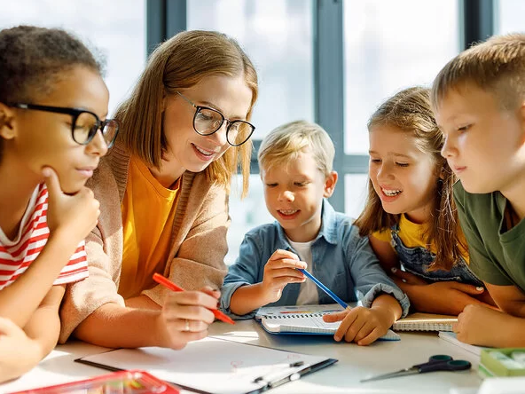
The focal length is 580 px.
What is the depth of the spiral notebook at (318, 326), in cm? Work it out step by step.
Edges: (260, 326), (398, 334)
Actual span across the view ~ 27.6 cm
Apparent span = sqrt((398 - 260)**2 + (334 - 326)**2) = 138 px
Distance from the camera = focal length * actual span / apparent span = 580 * 27.6 / 138 = 116.0 cm
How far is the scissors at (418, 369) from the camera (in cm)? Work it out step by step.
Edges: (361, 380), (470, 367)
Actual span across the view ~ 16.2 cm
Apparent span = sqrt((470 - 361)**2 + (380 - 367)**2) = 110 px
Distance from the camera = focal length * actual span / apparent span = 580 * 16.2 / 110 = 85.4 cm
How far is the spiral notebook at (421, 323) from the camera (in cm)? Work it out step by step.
Edges: (395, 322), (456, 322)
Actual span across the view ~ 11.8 cm
Apparent span = 456 - 395 = 61 px
Distance from the camera = focal length * actual span / apparent span = 580 * 11.8 / 61 = 112.2 cm
